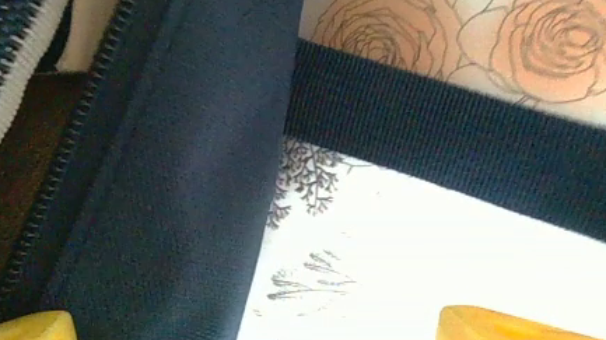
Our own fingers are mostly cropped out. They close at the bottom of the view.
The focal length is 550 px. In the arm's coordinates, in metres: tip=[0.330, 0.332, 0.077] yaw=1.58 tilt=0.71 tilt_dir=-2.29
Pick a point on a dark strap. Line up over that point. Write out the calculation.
Dark strap: at (469, 142)
Spot straight below the gripper: (375, 261)
Error right in the picture ≈ 0.024 m
Error up in the picture ≈ 0.031 m
Picture right, in the arm's axes = (cos(yaw), sin(yaw)) = (cos(1.58), sin(1.58)) = (-0.009, 1.000)
Picture up, in the arm's axes = (-sin(yaw), cos(yaw)) = (-1.000, -0.009)
Move = error right · picture right + error up · picture up = 0.024 · (-0.009, 1.000) + 0.031 · (-1.000, -0.009) = (-0.031, 0.024) m
Target = tip + move = (0.330, 0.332) + (-0.031, 0.024) = (0.299, 0.356) m
Distance to move = √((-0.031)² + 0.024²) = 0.039 m
Lined up already (within 0.02 m)? 0.039 ≥ 0.02, so no
